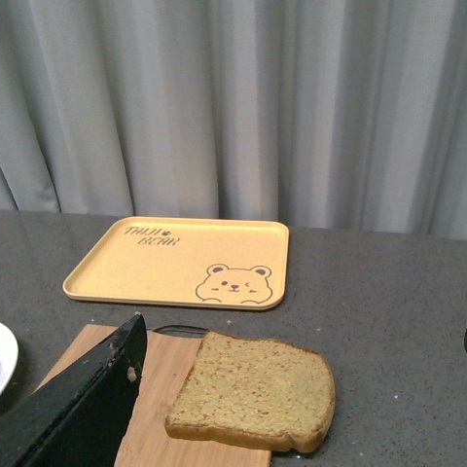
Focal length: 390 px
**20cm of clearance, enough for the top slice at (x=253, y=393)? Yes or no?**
yes

